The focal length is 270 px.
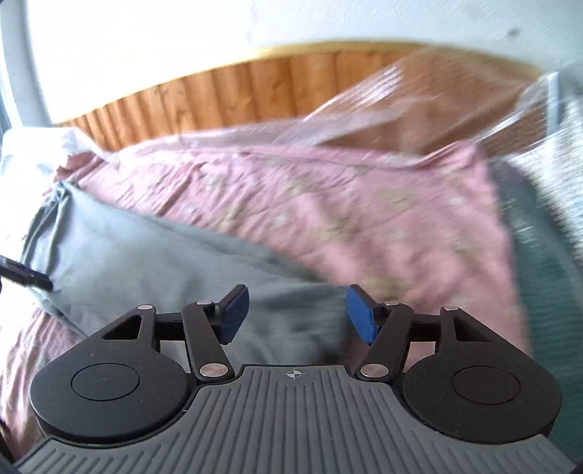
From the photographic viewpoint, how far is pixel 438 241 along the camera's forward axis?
31.6 centimetres

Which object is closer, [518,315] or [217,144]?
[518,315]

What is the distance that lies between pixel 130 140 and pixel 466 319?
91.3 cm

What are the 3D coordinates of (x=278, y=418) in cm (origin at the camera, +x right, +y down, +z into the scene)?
(-0.3, 3.6, 4.2)

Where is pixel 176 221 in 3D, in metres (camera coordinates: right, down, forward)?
(-0.205, -0.012, 0.432)

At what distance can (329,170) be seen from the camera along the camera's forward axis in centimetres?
47.2

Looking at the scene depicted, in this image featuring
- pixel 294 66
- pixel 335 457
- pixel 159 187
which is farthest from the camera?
pixel 159 187

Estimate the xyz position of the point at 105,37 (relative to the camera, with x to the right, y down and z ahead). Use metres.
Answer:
(-0.551, -0.551, 0.480)

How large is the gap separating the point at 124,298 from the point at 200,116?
0.445 m

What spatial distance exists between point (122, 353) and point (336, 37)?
48.9 cm

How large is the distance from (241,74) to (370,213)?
369 mm

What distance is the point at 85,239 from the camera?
43.9cm

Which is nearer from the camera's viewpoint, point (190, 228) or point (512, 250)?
point (512, 250)

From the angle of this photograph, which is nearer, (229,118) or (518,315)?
(518,315)

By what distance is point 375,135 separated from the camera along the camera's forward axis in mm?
451

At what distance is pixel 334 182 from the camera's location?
1.459 feet

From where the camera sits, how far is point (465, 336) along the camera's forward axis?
0.069 m

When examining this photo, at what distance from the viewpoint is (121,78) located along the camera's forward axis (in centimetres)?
56.4

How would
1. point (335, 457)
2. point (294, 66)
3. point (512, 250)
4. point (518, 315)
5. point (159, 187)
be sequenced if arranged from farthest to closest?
1. point (159, 187)
2. point (294, 66)
3. point (512, 250)
4. point (518, 315)
5. point (335, 457)

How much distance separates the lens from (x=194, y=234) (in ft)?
1.294

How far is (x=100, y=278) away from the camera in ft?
1.151

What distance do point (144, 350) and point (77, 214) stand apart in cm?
69.2

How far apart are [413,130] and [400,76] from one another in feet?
0.331
